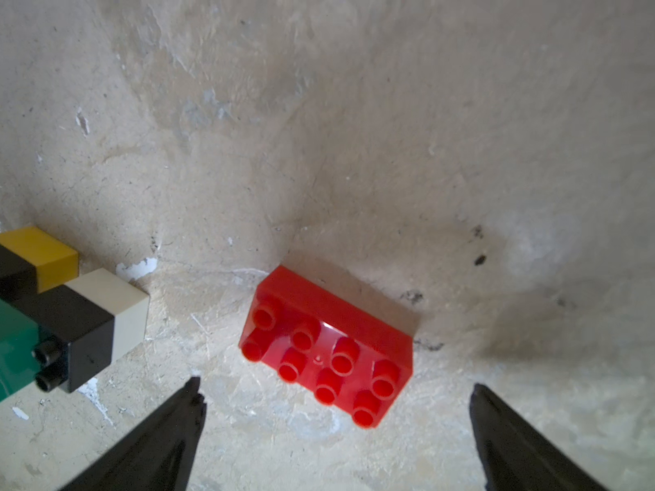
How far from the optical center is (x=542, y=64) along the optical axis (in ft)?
0.255

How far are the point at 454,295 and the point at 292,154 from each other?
79 millimetres

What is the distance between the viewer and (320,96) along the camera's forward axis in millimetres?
96

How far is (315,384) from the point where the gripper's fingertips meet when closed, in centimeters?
1.4

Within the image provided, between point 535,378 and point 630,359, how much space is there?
3.0cm

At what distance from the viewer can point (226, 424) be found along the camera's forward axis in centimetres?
16.5

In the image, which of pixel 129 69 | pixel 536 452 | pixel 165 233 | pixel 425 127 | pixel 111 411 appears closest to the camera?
pixel 536 452

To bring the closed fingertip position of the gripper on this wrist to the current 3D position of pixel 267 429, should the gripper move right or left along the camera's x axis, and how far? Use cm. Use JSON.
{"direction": "left", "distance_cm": 3.5}

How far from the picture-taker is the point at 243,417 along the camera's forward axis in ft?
0.521

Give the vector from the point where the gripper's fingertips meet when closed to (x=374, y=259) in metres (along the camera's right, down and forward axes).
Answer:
(0.017, -0.045, 0.013)

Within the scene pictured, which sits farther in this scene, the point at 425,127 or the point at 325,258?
the point at 325,258

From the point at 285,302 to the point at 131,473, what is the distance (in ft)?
0.187

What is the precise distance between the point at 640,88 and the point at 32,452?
0.445 meters

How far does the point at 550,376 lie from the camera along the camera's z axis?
0.104 meters

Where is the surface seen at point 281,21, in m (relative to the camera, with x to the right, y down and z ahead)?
(-0.015, -0.070, 0.093)

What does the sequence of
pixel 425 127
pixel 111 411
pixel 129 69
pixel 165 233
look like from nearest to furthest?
pixel 425 127 < pixel 129 69 < pixel 165 233 < pixel 111 411

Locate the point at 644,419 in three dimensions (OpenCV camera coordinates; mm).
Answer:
(116, 59, 100)

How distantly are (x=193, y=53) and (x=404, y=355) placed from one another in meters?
0.132

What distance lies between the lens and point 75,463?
0.235 metres

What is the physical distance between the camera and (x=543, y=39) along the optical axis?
0.250 ft

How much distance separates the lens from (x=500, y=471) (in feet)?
0.266

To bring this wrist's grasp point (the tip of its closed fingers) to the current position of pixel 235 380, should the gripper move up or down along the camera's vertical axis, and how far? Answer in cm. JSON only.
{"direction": "down", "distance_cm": 1.8}

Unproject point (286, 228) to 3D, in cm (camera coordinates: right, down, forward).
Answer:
(-1.7, -0.7, 11.5)

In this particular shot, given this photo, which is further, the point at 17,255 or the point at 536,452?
the point at 17,255

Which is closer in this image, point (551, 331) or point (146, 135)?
point (551, 331)

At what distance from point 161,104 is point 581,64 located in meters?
0.144

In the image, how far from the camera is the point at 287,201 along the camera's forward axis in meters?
0.112
